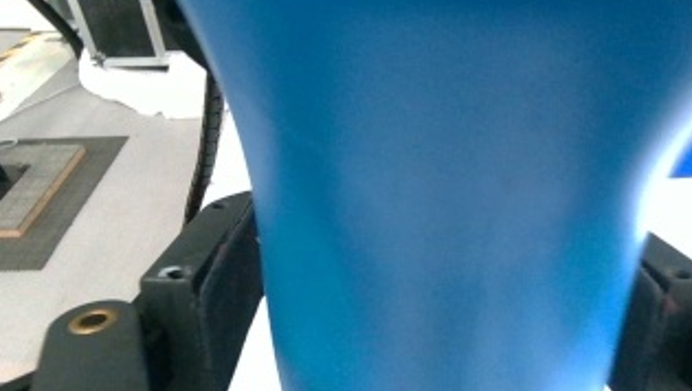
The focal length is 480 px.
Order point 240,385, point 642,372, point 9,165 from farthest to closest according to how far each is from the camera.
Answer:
point 9,165 > point 240,385 > point 642,372

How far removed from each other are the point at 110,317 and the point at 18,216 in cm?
148.4

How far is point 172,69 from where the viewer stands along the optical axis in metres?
1.683

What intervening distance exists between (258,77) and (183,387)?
0.050 metres

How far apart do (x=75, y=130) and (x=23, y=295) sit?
29.11 inches

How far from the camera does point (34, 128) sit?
1.697 metres

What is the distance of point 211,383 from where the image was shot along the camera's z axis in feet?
0.253

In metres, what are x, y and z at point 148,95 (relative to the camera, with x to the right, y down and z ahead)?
(-0.710, -0.360, 1.736)

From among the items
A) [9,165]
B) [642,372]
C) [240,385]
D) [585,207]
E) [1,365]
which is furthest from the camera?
[9,165]

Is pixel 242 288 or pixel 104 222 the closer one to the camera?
pixel 242 288

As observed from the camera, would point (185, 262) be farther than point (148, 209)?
No

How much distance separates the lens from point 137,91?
68.82 inches

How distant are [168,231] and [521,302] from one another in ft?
4.277

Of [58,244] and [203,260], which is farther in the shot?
[58,244]

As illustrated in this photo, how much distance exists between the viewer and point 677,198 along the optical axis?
0.979 feet

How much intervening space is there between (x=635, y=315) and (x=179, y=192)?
1.414 m

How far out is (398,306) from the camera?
61mm

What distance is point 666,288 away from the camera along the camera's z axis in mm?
70

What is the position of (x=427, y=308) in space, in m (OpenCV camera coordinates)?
(0.010, 0.014, 0.060)

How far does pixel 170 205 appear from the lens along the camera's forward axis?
52.88 inches

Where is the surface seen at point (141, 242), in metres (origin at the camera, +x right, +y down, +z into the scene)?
(-0.523, 0.121, 1.236)

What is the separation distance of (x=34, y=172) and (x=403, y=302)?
1673mm

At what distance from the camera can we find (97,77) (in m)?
1.802
